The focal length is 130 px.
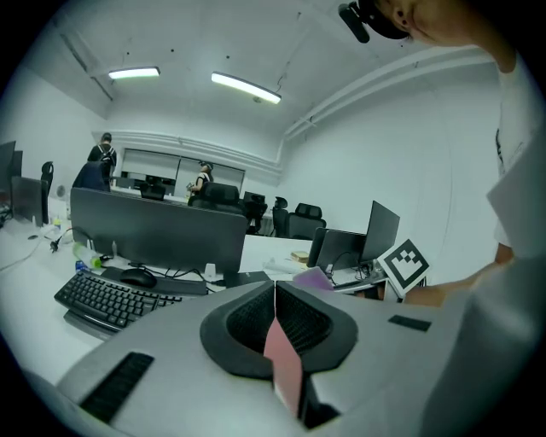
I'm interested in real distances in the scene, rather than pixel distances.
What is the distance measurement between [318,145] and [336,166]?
0.79 metres

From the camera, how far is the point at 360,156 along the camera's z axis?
1495mm

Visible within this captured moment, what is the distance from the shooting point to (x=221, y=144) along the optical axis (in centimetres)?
246.0

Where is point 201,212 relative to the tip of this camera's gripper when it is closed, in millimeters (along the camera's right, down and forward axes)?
(-249, -72, 288)

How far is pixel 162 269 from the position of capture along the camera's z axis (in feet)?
1.22

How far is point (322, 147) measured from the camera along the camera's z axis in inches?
88.38

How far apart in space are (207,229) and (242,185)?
3.24m

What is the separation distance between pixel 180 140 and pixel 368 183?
3550 millimetres

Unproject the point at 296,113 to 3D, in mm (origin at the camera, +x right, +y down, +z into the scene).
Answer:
(525, -2418, 2473)

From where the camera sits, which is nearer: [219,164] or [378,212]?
[378,212]

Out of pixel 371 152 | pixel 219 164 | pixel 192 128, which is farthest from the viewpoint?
pixel 219 164

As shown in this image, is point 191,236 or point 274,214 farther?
point 274,214

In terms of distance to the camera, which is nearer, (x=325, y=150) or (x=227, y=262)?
(x=227, y=262)

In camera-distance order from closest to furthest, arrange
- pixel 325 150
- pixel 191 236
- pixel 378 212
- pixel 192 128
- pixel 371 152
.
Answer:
pixel 191 236 → pixel 378 212 → pixel 371 152 → pixel 325 150 → pixel 192 128

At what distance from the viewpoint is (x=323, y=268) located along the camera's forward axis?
2.195 feet

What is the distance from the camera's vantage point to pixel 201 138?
100.87 inches

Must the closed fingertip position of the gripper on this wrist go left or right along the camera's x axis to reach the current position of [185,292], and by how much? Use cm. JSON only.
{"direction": "left", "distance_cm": 26.2}

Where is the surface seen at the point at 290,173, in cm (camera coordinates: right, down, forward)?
(43.2, -113.2, 320.3)

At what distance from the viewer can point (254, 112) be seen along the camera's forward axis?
105.10 inches

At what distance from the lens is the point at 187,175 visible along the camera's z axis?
9.642 ft

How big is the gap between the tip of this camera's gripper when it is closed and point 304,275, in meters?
0.14

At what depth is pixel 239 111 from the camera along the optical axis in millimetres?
2669

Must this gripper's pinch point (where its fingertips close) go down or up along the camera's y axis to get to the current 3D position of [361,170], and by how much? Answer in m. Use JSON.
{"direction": "up", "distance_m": 0.691}

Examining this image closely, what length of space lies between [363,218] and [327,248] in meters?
1.13

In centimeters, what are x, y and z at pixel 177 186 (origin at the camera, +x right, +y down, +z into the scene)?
(-256.1, -82.4, 289.8)

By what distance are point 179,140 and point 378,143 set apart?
11.843 feet

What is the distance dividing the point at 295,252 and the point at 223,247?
0.53 metres
